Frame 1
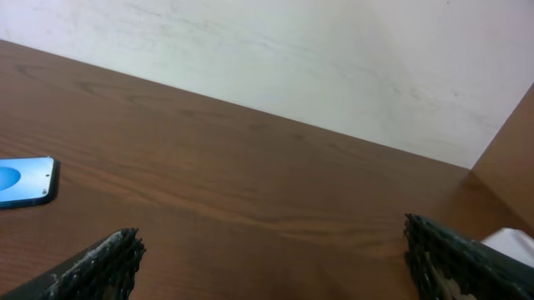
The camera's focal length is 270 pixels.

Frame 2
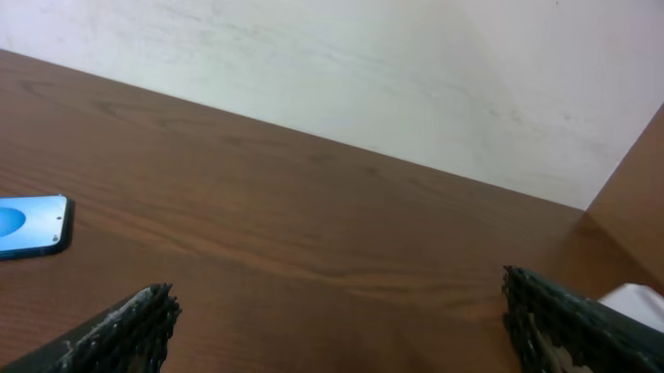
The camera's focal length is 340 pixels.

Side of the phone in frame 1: left.
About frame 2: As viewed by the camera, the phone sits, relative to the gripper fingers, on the left.
